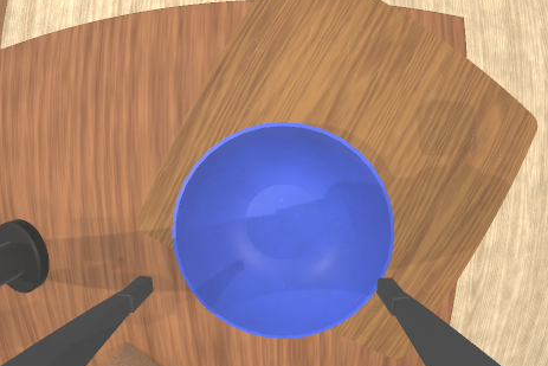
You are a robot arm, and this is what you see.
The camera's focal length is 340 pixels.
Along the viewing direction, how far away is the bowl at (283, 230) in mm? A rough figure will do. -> 330 mm.
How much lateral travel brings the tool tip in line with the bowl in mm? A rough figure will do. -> Right 9 mm.
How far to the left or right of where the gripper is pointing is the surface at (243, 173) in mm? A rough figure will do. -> Left 27 mm.
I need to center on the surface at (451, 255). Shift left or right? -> Right.
